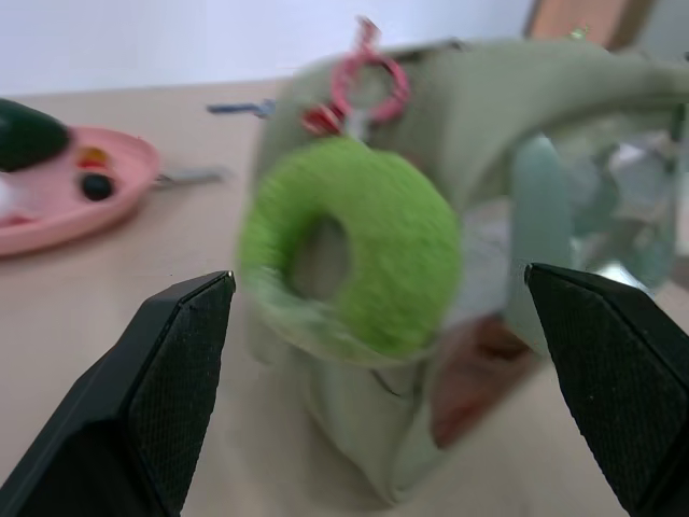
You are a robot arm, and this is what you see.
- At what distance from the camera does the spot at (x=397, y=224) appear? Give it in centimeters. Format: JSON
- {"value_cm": 10.1}
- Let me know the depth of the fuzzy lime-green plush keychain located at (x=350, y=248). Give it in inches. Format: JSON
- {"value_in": 4.2}
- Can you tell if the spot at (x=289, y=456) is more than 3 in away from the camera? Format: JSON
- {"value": true}
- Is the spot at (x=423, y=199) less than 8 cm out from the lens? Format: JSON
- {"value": false}
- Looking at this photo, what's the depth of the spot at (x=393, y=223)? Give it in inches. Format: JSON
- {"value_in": 4.0}
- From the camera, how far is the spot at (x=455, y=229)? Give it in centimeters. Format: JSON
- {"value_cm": 10.5}
